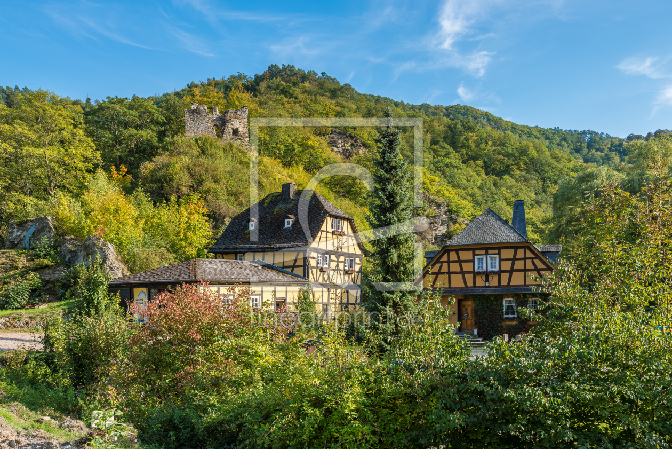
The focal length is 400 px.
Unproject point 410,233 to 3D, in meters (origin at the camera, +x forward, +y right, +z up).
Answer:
(16.27, 2.99, -0.34)

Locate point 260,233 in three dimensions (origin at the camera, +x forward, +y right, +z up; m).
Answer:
(24.52, -4.61, -0.52)

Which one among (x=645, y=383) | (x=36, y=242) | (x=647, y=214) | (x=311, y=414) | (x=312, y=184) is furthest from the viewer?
(x=312, y=184)

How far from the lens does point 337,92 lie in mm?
74750

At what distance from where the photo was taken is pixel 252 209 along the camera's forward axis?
2653cm

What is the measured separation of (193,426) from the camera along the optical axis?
700 cm

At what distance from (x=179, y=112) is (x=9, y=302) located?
1218 inches

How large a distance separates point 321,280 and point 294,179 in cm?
1962

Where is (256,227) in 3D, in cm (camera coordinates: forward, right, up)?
(2503, -494, -17)

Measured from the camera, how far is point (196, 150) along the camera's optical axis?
37500 millimetres

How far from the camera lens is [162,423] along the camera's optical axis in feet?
23.6

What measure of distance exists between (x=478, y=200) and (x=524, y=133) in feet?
111

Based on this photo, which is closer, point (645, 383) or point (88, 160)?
point (645, 383)

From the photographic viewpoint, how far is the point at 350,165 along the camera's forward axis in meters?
49.5

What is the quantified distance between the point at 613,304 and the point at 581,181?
23735 mm

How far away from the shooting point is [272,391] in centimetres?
593

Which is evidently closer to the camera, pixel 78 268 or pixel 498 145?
pixel 78 268

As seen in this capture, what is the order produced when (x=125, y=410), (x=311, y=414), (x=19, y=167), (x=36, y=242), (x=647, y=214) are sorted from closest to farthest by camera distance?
(x=311, y=414) → (x=125, y=410) → (x=647, y=214) → (x=36, y=242) → (x=19, y=167)

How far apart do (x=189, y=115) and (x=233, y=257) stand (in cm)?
2458

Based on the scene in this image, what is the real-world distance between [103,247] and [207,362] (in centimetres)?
1571

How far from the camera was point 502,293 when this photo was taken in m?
20.7

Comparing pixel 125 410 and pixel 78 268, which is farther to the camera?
pixel 78 268

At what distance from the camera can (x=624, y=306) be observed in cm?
593
